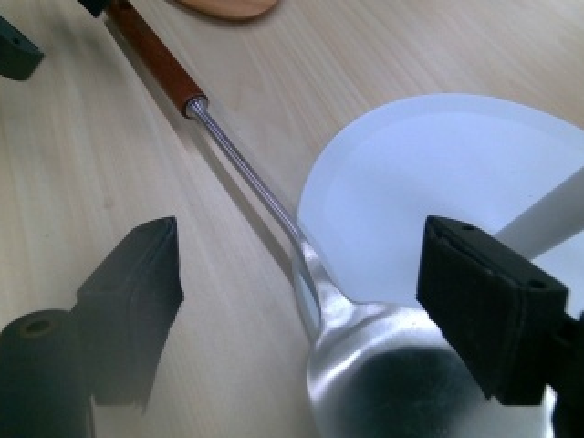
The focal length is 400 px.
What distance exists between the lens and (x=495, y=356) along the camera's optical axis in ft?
0.26

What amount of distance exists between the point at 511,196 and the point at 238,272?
151mm

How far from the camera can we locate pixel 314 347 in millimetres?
171

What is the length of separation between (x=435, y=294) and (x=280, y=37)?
23.4 cm

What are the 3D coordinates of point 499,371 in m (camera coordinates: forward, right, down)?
(0.077, 0.038, 0.028)

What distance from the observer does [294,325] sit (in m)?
0.18

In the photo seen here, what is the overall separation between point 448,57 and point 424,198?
5.14 inches

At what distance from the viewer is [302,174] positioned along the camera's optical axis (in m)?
0.22

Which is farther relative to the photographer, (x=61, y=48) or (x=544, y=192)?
(x=61, y=48)

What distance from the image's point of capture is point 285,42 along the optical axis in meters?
0.28

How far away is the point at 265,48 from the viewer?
27.0cm

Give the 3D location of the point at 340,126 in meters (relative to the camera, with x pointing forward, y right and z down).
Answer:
(0.243, 0.029, -0.056)

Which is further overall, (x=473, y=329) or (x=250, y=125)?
(x=250, y=125)

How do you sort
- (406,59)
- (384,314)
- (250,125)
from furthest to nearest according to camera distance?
(406,59)
(250,125)
(384,314)

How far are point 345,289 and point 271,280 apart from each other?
3.6 centimetres

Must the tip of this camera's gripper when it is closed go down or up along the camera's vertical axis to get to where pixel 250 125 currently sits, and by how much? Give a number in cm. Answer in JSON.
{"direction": "up", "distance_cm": 6.3}

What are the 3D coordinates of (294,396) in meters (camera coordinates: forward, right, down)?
(0.169, 0.001, 0.076)

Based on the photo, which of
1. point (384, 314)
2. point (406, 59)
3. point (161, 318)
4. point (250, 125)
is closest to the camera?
point (161, 318)

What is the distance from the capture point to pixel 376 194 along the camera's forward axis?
21.1cm

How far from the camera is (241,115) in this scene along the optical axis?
0.785 feet

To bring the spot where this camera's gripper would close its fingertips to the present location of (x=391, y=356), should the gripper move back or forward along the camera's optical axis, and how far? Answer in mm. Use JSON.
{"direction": "forward", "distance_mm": 45}

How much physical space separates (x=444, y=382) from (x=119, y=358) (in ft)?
0.40

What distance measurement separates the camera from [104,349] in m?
0.07

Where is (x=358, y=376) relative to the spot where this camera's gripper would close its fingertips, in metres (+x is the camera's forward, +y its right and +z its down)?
(0.043, 0.025, 0.055)

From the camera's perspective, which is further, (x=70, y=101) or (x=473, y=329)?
(x=70, y=101)

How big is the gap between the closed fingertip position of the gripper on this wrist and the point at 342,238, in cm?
8.7

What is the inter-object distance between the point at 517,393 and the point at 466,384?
2.98 inches
